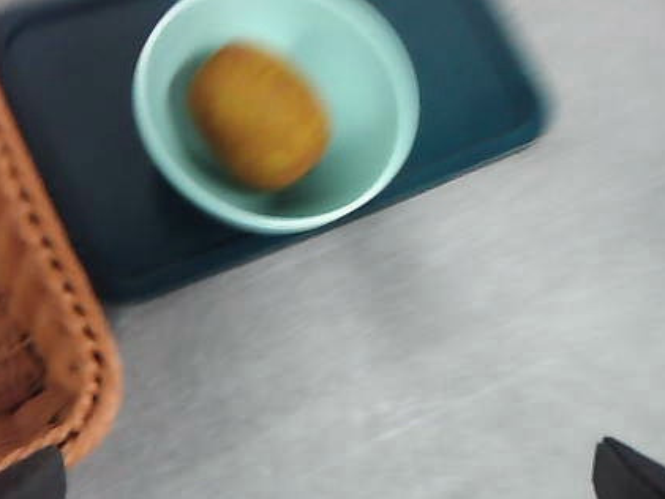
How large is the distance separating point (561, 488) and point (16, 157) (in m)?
0.288

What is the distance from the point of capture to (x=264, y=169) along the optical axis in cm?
33.1

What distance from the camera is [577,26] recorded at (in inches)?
16.84

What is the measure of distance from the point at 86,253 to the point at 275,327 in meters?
0.096

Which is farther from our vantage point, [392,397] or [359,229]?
[359,229]

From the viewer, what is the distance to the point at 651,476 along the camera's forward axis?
0.103m

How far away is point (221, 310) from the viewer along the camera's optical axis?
346mm

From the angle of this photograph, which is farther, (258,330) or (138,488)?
(258,330)

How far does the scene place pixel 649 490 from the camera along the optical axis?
101 millimetres

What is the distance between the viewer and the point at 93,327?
0.272m

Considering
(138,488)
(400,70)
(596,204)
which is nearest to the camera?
(138,488)

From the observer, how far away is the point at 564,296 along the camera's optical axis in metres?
0.376

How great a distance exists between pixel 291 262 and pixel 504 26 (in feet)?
0.611

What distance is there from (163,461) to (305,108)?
0.175 m

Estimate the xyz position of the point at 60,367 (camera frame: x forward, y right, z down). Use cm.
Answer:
(28.7, -10.9, 4.7)

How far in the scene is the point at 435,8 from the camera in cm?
41.2

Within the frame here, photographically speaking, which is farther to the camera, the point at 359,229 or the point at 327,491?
the point at 359,229

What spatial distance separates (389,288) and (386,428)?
7.0 cm

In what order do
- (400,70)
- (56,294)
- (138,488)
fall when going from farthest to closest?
(400,70) > (138,488) > (56,294)

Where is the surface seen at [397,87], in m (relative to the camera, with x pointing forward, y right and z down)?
(0.343, 0.031, -0.076)

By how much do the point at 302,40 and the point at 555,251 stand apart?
0.561 ft

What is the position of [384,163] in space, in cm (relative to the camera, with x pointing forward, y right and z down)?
(32.7, 2.4, -3.9)

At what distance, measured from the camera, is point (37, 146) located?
13.82 inches
